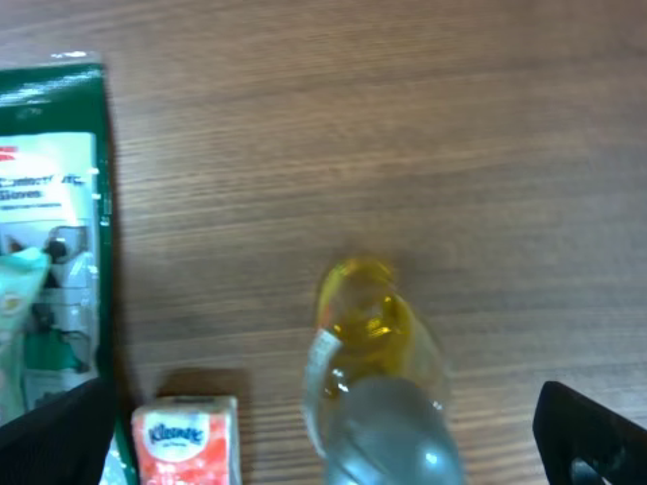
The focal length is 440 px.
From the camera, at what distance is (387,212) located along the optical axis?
24.9 cm

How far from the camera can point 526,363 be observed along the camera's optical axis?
256 mm

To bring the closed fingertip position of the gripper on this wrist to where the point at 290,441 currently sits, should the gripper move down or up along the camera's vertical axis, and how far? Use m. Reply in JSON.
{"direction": "down", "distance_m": 0.086}

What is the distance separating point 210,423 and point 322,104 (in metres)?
0.19

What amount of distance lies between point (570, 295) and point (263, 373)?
185 millimetres

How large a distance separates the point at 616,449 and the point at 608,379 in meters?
0.23

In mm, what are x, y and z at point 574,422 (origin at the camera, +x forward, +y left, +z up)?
(80, -46, -33)

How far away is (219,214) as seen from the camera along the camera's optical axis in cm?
25.2

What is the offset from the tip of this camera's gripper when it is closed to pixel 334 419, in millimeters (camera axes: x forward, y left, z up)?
(8, -3, -7)

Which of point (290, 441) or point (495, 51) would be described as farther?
point (290, 441)

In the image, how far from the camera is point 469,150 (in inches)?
9.63

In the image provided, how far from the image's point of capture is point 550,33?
0.778 feet

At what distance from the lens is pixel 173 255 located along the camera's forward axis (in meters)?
0.26

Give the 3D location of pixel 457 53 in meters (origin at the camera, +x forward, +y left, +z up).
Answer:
(0.240, -0.074, 0.105)

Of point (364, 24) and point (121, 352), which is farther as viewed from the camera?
point (121, 352)

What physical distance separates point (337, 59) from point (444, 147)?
0.252 ft

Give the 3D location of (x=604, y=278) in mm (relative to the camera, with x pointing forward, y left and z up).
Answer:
(250, -162, -21)

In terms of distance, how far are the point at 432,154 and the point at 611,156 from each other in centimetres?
10.1

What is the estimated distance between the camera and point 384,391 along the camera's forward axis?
106 millimetres

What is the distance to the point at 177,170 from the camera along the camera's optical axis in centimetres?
25.1

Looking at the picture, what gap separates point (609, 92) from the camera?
23.9 cm

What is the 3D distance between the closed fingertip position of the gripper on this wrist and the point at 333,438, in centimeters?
0.9

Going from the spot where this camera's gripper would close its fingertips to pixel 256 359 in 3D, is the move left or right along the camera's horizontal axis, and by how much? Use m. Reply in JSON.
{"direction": "left", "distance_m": 0.040}

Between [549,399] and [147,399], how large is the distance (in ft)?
0.79

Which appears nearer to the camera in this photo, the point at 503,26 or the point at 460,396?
the point at 503,26
